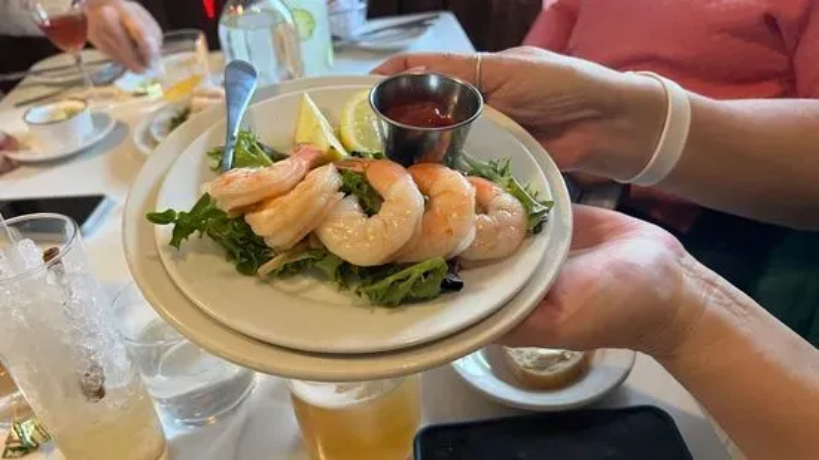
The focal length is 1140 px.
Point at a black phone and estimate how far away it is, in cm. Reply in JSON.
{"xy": [559, 436], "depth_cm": 65.5}
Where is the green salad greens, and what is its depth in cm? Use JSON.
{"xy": [316, 253], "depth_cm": 63.3}
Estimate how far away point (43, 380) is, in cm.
61.5
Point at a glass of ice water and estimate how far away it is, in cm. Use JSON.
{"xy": [177, 365], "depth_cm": 69.6}
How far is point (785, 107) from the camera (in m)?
0.832
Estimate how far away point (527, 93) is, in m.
0.801
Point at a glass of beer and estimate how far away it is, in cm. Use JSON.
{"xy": [358, 417], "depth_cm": 64.7}
